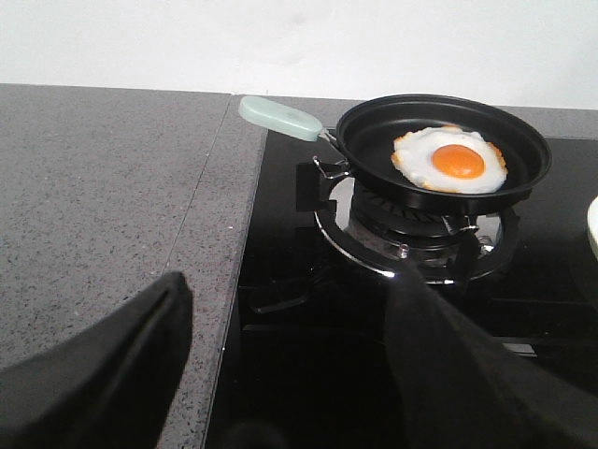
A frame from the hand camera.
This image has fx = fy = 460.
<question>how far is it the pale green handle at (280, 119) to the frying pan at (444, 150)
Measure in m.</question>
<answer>0.13 m.</answer>
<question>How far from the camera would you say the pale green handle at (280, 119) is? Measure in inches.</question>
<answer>14 in.</answer>
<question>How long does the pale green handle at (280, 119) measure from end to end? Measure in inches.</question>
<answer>3 in.</answer>
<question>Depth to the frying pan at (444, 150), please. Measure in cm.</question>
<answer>37 cm.</answer>
